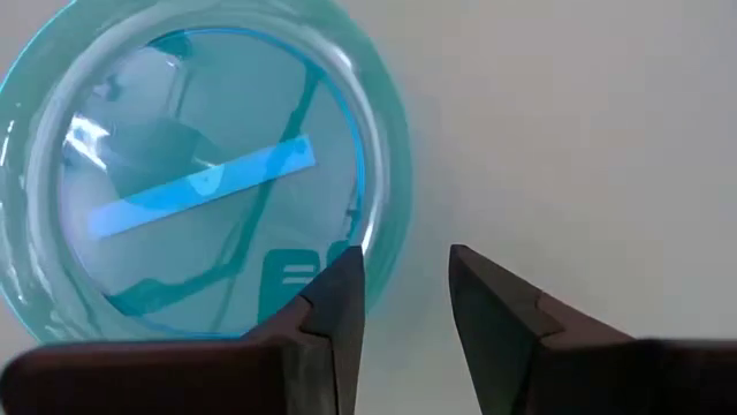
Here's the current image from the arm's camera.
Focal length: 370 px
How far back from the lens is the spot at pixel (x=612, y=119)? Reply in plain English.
I'd say 5.8 in.
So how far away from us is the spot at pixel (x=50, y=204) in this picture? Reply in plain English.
It's 6.0 in away.
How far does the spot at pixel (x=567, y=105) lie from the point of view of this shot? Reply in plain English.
The depth is 5.8 in.
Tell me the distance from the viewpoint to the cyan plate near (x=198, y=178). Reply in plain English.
Approximately 6.0 in.
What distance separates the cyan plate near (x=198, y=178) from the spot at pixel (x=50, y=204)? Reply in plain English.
My estimate is 2.5 in.
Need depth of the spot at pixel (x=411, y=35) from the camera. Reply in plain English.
6.1 in from the camera.
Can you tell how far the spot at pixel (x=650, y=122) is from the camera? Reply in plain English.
Somewhere near 5.7 in.
